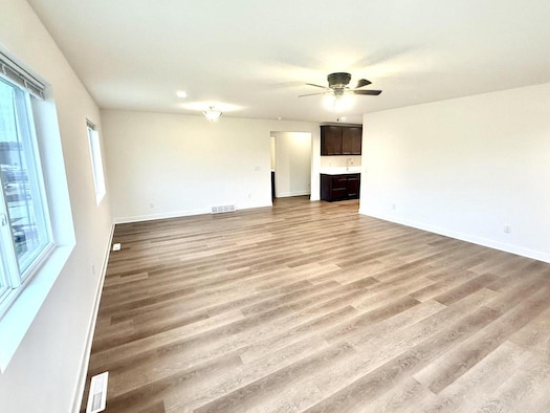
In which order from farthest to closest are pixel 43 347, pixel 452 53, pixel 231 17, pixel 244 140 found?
pixel 244 140
pixel 452 53
pixel 231 17
pixel 43 347

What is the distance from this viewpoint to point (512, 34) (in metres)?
1.93

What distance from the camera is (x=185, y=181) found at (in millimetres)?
6593

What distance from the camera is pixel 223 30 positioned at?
202cm

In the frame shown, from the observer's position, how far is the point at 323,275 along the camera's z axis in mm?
3415

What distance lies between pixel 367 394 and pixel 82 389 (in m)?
1.84

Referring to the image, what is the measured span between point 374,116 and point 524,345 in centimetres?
485

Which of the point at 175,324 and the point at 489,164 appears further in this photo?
the point at 489,164

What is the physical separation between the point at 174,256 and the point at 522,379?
398cm

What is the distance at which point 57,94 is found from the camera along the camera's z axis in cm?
222

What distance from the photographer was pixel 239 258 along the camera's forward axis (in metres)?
4.04

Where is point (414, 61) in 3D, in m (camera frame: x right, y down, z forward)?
(1.38, -1.43, 2.56)

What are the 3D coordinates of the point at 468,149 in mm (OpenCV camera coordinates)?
(3147, -929, 4199)

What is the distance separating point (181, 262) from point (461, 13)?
3944mm

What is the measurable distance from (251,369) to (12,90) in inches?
94.5

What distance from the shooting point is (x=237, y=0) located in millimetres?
1615

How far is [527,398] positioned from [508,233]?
3.06m

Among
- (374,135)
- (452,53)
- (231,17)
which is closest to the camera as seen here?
(231,17)

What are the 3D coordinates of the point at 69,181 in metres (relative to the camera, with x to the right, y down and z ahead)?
(-1.61, -0.20, 2.29)

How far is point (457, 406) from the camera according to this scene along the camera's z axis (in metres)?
1.64

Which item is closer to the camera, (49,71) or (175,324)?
(49,71)

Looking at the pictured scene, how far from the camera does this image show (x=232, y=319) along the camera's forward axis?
2620 mm
